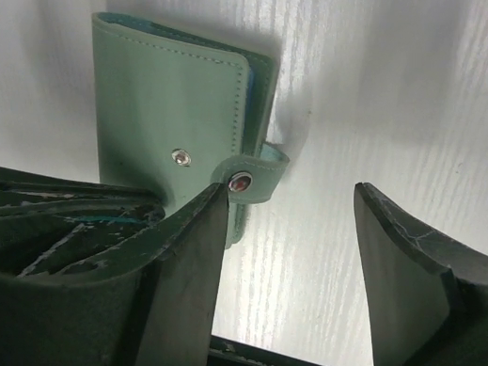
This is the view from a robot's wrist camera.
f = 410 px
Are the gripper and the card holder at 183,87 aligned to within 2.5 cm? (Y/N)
N.
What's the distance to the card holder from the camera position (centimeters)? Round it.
Around 16 cm.
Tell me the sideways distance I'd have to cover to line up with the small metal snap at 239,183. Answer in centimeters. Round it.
Left by 2 cm.
